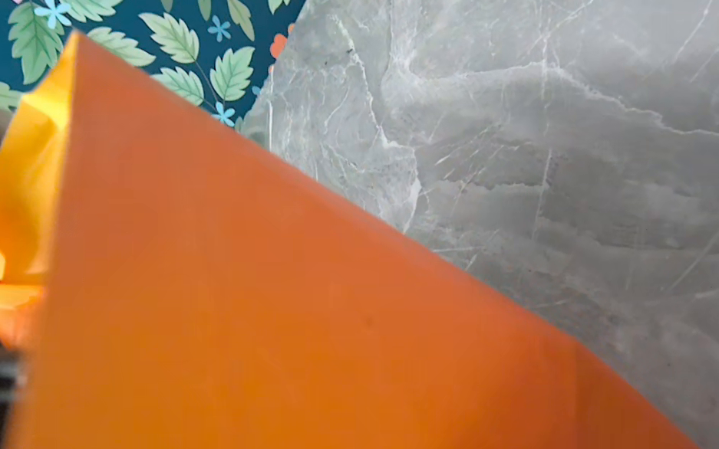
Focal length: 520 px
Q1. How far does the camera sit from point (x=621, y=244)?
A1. roughly 21.9 centimetres

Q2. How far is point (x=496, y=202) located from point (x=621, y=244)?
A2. roughly 8.1 centimetres

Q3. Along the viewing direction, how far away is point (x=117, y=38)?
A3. roughly 68.4 centimetres

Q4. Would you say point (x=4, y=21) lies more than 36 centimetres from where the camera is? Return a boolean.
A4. true

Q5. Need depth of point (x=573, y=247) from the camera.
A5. roughly 23.7 centimetres

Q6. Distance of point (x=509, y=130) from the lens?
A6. roughly 31.0 centimetres

